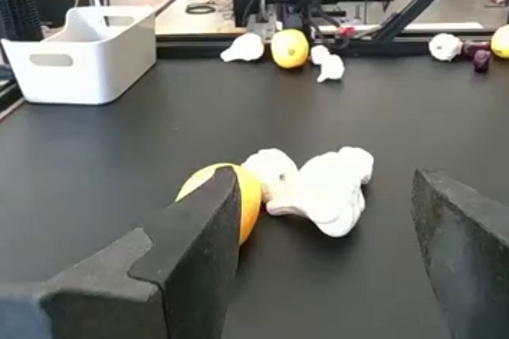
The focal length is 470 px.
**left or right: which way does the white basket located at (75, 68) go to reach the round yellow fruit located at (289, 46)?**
right

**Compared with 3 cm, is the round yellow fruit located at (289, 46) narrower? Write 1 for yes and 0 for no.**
0

